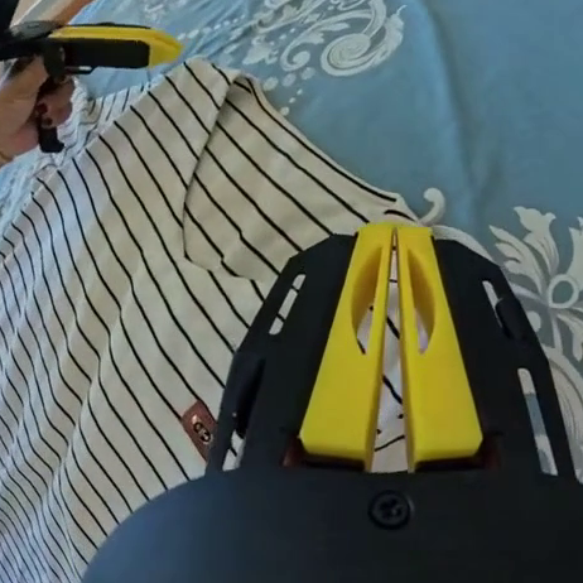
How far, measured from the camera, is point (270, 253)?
0.313m

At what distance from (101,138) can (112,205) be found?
12.0cm

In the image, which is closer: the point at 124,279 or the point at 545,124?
the point at 545,124

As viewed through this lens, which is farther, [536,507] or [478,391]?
[478,391]

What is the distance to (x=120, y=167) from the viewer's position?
1.351 feet

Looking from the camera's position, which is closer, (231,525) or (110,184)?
(231,525)

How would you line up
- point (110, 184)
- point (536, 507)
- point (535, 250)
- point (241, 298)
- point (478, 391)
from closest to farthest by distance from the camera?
point (536, 507), point (478, 391), point (535, 250), point (241, 298), point (110, 184)

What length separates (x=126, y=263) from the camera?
368mm

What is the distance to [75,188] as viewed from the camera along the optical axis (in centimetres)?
43.2

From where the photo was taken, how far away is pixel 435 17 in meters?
0.307

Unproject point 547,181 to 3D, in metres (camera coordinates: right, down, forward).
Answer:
(0.213, -0.090, 0.235)

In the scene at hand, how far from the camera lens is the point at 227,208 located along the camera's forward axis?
1.125 feet

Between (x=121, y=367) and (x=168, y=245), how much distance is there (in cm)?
12.9

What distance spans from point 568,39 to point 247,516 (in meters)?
0.470

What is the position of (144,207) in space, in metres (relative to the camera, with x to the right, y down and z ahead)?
(-0.167, -0.087, 0.381)

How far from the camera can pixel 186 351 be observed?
0.315m

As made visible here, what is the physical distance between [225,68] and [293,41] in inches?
3.76

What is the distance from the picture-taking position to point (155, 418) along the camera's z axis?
0.316m

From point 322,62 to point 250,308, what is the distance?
283 millimetres

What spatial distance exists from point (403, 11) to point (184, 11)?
395mm

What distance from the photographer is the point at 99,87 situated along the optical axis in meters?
0.507

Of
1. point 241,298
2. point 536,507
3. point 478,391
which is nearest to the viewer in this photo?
point 536,507

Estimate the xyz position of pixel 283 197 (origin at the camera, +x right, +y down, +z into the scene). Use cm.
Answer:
(-0.9, -8.5, 32.0)
